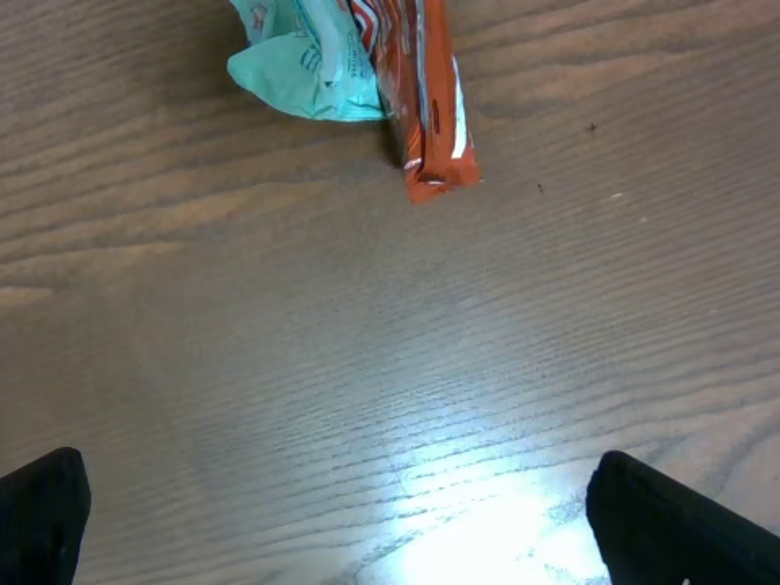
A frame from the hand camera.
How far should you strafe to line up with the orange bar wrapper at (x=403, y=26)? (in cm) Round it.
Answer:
I'd say 3 cm right.
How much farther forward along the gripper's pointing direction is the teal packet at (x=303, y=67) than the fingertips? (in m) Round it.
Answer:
Around 0.17 m to go.
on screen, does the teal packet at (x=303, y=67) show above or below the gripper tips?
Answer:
The teal packet at (x=303, y=67) appears above the gripper tips in the 2D image.
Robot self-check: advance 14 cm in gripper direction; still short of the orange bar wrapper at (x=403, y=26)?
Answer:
Yes.
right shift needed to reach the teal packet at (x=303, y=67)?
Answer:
No.
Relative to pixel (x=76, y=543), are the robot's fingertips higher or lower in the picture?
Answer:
The robot's fingertips are higher in the picture.
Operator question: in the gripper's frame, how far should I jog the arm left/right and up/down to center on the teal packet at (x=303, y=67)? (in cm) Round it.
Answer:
Shift 1 cm left and 6 cm up.
